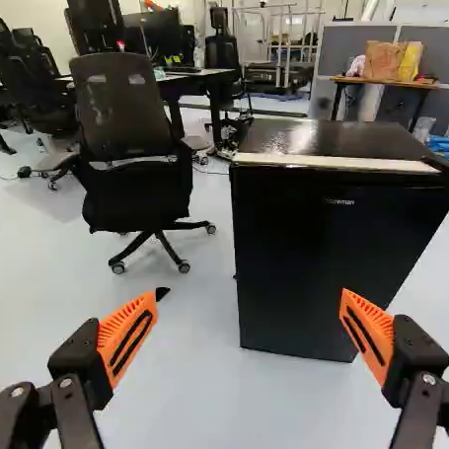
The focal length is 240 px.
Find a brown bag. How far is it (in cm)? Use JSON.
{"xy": [384, 55], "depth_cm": 214.2}
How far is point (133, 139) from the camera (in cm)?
105.3
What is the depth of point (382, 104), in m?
2.787
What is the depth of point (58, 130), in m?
1.821
